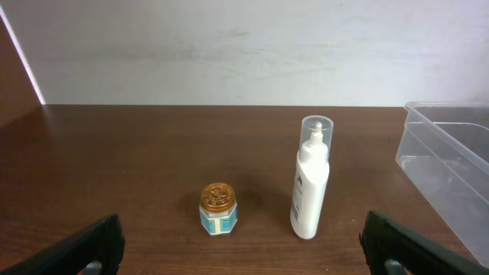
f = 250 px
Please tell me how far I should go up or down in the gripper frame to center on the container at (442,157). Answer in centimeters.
down: 8.7 centimeters
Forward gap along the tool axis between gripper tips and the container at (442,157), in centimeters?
approx. 19.9 centimeters
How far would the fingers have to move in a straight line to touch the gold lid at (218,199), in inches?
approx. 7.2 inches
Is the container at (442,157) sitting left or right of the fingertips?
right
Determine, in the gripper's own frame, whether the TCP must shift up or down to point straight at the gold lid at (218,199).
down
